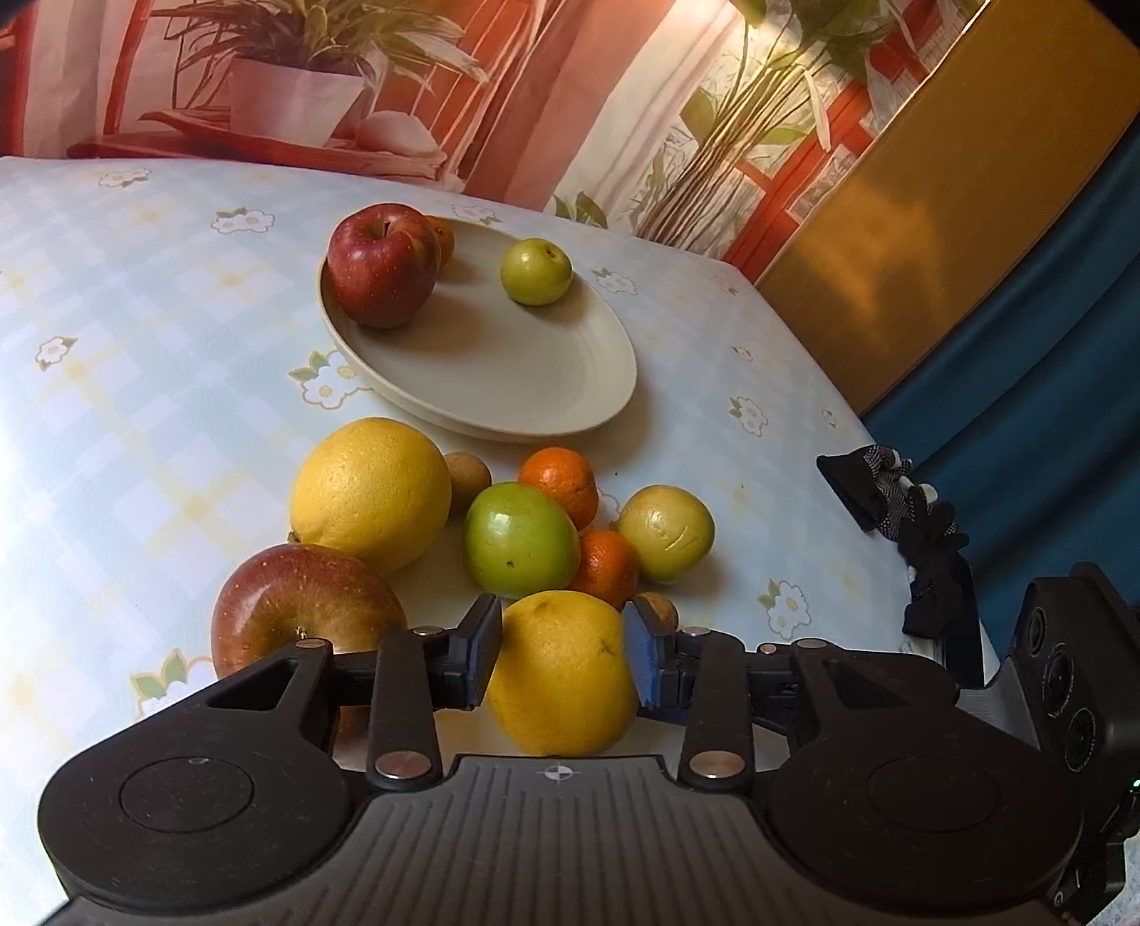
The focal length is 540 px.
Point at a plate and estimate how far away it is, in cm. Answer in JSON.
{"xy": [481, 365], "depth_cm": 29.7}
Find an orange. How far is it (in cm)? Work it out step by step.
Pixel: (556, 471)
Endpoints: (533, 454), (598, 506)
Span in the image = √((598 - 533)² + (506 - 454)²) = 83 px
True span ≈ 3.8 cm
Depth = focal length × true span / span in the image = 540 × 3.8 / 83 = 24.7 cm
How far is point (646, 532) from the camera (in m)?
0.239
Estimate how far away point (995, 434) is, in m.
0.590
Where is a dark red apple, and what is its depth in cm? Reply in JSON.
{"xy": [385, 248], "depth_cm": 23.3}
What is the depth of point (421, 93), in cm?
41.7
